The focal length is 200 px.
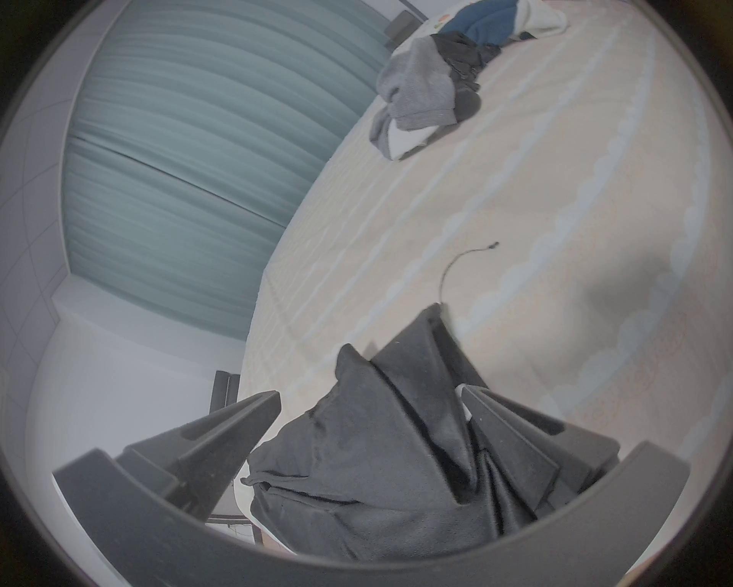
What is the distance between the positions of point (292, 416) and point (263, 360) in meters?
0.315

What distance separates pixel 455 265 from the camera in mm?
156

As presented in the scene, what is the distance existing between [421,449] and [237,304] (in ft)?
7.616

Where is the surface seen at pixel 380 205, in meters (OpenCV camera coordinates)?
(0.022, -0.135, 0.291)

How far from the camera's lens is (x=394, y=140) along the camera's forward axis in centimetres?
26.9

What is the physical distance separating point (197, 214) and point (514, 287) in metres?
1.917

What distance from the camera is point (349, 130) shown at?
3.720 feet

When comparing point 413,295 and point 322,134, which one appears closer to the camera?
point 413,295

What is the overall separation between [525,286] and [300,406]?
323mm

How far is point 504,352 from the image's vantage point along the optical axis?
106mm

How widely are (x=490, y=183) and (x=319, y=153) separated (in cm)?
143.4

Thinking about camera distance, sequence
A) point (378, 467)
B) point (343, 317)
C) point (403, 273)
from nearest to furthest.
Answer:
point (378, 467) → point (403, 273) → point (343, 317)

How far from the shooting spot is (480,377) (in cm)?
11.1

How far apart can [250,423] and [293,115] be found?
1577 mm

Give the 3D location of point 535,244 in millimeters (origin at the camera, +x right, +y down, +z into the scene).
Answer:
(115, -33, 108)

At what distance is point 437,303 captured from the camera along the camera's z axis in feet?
0.519

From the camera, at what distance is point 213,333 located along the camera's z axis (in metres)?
2.072

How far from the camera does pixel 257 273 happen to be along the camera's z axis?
5.703 feet

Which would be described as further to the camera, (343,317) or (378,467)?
(343,317)

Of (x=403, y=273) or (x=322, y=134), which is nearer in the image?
(x=403, y=273)

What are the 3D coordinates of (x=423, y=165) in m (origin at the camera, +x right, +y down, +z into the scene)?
(0.079, -0.176, 0.240)

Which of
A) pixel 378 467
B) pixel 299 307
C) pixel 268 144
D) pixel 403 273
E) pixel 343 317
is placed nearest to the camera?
pixel 378 467

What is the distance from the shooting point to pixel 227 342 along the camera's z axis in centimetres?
213.4
